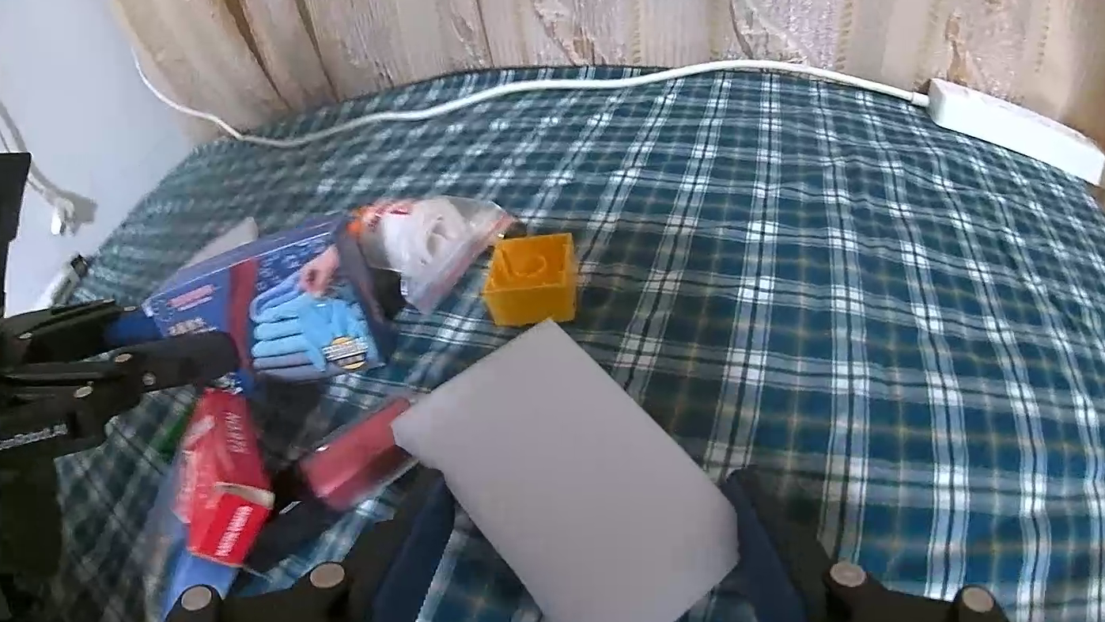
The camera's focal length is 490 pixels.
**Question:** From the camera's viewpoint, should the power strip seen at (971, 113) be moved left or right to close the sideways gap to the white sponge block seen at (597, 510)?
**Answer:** left

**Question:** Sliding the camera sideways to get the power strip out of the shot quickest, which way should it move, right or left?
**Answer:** left

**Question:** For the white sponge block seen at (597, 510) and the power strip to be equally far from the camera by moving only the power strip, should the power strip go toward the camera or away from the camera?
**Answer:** toward the camera

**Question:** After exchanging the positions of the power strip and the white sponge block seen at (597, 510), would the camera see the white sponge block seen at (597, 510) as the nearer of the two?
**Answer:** no

